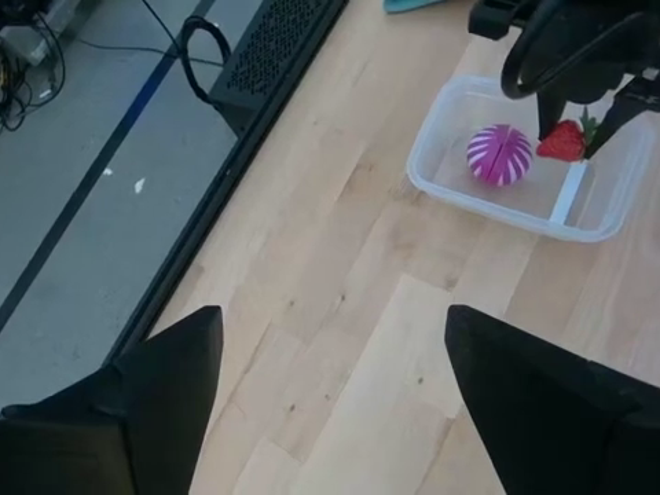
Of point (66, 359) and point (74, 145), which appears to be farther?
point (74, 145)

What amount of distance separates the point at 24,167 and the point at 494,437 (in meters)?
2.248

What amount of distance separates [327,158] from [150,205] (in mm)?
1305

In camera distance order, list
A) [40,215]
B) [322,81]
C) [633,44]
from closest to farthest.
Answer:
1. [633,44]
2. [322,81]
3. [40,215]

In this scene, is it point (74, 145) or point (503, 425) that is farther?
point (74, 145)

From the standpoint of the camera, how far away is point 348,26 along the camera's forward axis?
53.6 cm

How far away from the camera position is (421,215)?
1.451ft

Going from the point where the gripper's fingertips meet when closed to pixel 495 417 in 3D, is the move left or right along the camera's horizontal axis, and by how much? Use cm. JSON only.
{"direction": "right", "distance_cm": 3.0}

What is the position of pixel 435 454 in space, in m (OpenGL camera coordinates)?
(0.086, -0.172, -0.373)

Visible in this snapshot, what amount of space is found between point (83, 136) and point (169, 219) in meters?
0.638

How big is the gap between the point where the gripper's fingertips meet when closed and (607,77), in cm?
22.8

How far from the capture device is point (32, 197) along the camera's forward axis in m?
1.767

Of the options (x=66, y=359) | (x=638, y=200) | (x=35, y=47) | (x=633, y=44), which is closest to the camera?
(x=633, y=44)

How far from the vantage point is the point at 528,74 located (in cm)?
26.7

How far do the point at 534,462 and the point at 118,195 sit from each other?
5.933ft

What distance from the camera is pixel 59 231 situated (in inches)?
65.79

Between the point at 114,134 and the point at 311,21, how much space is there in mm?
1516

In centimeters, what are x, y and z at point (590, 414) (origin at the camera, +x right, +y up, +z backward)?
(3.6, -2.3, -6.4)

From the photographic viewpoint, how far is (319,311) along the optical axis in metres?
0.433

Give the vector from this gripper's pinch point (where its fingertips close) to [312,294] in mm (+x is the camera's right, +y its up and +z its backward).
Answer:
(-20, -27, -329)

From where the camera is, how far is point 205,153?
1620 millimetres

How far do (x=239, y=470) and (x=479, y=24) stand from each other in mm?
416

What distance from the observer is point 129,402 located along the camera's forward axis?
0.060 meters

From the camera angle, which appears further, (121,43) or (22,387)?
(121,43)

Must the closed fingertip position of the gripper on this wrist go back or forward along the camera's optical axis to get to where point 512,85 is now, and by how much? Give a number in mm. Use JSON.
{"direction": "forward", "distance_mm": 155}

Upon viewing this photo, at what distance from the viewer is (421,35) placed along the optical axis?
1.674 feet

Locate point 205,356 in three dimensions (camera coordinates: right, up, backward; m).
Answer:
(-0.026, -0.022, -0.089)
